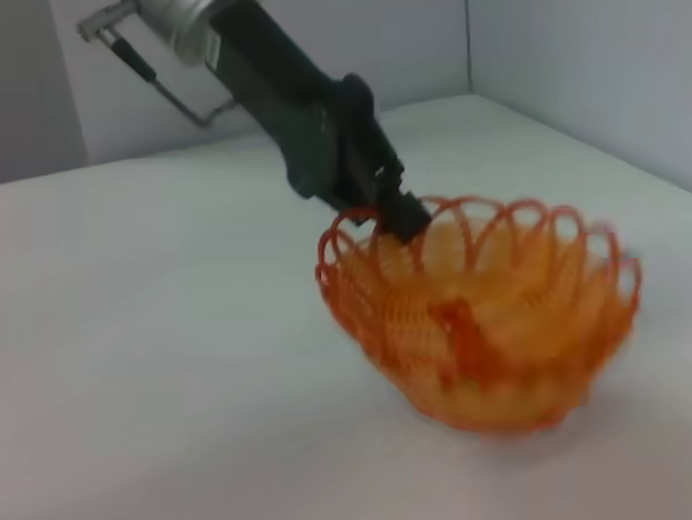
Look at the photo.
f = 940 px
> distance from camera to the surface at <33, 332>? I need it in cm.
58.7 cm
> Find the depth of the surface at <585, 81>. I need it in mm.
779 mm
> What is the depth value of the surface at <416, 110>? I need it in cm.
92.7 cm
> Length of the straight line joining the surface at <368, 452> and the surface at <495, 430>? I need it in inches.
2.4 in
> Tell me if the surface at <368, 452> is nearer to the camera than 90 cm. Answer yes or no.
Yes
